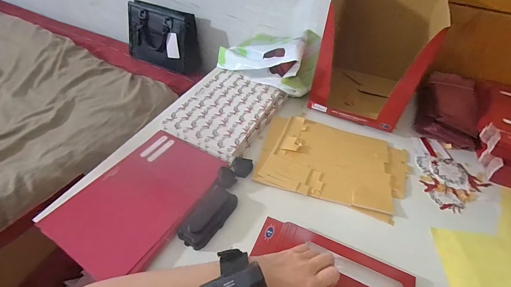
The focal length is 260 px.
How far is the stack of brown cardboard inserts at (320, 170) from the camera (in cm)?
54.0
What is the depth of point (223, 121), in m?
0.600
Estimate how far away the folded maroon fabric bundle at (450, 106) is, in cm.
63.1
